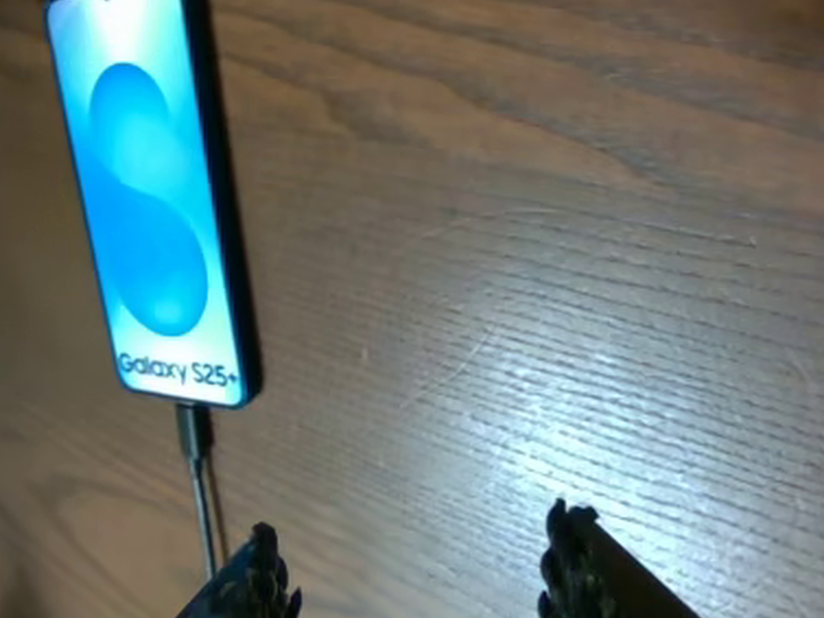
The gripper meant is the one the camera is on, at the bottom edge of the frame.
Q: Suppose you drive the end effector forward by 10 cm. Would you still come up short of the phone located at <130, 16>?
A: Yes.
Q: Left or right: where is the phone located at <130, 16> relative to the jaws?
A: Left.
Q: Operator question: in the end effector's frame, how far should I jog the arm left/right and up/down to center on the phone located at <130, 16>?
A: Left 9.2 cm and up 6.8 cm.
